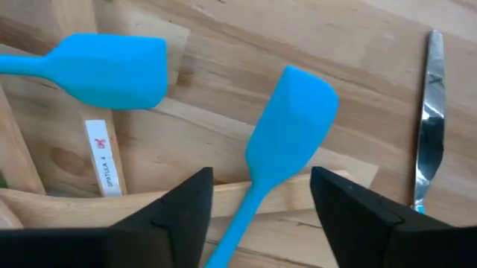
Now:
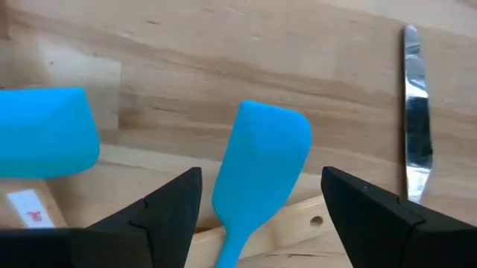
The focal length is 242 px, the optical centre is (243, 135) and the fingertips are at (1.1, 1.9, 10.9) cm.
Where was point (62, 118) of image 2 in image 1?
[144, 62]
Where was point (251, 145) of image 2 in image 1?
[286, 106]
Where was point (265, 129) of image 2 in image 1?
[300, 94]
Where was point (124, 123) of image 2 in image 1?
[181, 80]
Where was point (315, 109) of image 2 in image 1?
[342, 93]
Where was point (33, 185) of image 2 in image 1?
[104, 116]
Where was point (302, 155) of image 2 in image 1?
[327, 125]
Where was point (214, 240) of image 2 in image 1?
[239, 189]
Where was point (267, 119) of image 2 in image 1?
[302, 86]
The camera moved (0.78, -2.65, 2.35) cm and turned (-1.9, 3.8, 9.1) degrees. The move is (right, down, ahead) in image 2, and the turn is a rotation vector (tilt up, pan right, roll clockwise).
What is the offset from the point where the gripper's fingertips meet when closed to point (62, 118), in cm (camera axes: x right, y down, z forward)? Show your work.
Same point in image 1: (144, 62)
Lens distortion: small
Corrected for the turn = (144, 62) rotated by (1.9, -3.8, -9.1) degrees = (112, 69)
Shift in x = 112 - 62 = 50 px
Pixels from centre = 112 - 243 = -131 px
Depth = (focal length * move right - pixels from centre * move ahead) / shift = (242 * 0.78 - (-131) * 2.35) / 50 = (188.76 - (-307.85)) / 50 = 496.61 / 50 = 9.9 cm
Right of the camera = (x - centre x) * depth / focal length = (62 - 243) * 9.9 / 242 = -7.4 cm
Down from the camera = (y - centre y) * depth / focal length = (118 - 135) * 9.9 / 242 = -0.7 cm
Offset = (right, down, depth) - fingertips = (-7.4, -0.7, 9.9) - (1.1, 1.9, 10.9) = (-8.5, -2.6, -1.0) cm
If I closed now, would that point be between the fingertips? no
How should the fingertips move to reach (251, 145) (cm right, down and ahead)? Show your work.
Same point in image 1: (286, 106)
Lens distortion: small
Corrected for the turn = (286, 106) rotated by (1.9, -3.8, -9.1) degrees = (264, 93)
Shift in y = 93 - 145 = -52 px
Pixels from centre = 93 - 135 = -42 px
Depth = (focal length * move down - pixels from centre * move ahead) / shift = (242 * (-2.65) - (-42) * 2.35) / (-52) = (-641.3 - (-98.7)) / (-52) = -542.6 / (-52) = 10.4 cm
Right of the camera = (x - centre x) * depth / focal length = (251 - 243) * 10.4 / 242 = 0.3 cm
Down from the camera = (y - centre y) * depth / focal length = (145 - 135) * 10.4 / 242 = 0.4 cm
Offset = (right, down, depth) - fingertips = (0.3, 0.4, 10.4) - (1.1, 1.9, 10.9) = (-0.8, -1.5, -0.5) cm
If I closed now, would that point be between the fingertips? maybe
